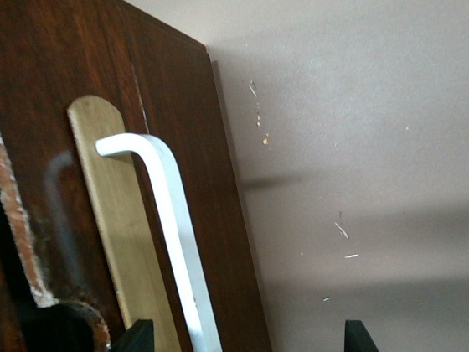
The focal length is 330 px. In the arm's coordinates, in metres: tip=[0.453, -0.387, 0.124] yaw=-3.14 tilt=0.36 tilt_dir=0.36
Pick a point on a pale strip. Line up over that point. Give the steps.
Pale strip: at (126, 251)
Where the gripper would land: (309, 243)
Error right in the picture ≈ -0.051 m
Error up in the picture ≈ 0.043 m, after correcting for the viewing angle (in raw pixels, the point is below the landing spot)
Picture right, in the arm's axes = (cos(yaw), sin(yaw)) = (cos(-3.14), sin(-3.14)) = (-1.000, -0.002)
Picture up, in the arm's axes = (-sin(yaw), cos(yaw)) = (0.002, -1.000)
Move = error right · picture right + error up · picture up = -0.051 · (-1.000, -0.002) + 0.043 · (0.002, -1.000) = (0.051, -0.043) m
New position = tip + move = (0.453, -0.387) + (0.051, -0.043) = (0.504, -0.430) m
Length of the move = √(0.051² + (-0.043)²) = 0.067 m
Lined up to begin with (within 0.02 m)? 0.067 ≥ 0.02, so no
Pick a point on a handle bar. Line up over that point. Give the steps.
Handle bar: at (180, 251)
Where the gripper would land: (309, 243)
Error right in the picture ≈ -0.023 m
Error up in the picture ≈ 0.046 m, after correcting for the viewing angle (in raw pixels, the point is below the landing spot)
Picture right, in the arm's axes = (cos(yaw), sin(yaw)) = (cos(-3.14), sin(-3.14)) = (-1.000, -0.002)
Picture up, in the arm's axes = (-sin(yaw), cos(yaw)) = (0.002, -1.000)
Move = error right · picture right + error up · picture up = -0.023 · (-1.000, -0.002) + 0.046 · (0.002, -1.000) = (0.023, -0.046) m
New position = tip + move = (0.453, -0.387) + (0.023, -0.046) = (0.476, -0.433) m
Length of the move = √(0.023² + (-0.046)²) = 0.051 m
Lined up to begin with (within 0.02 m)? 0.051 ≥ 0.02, so no
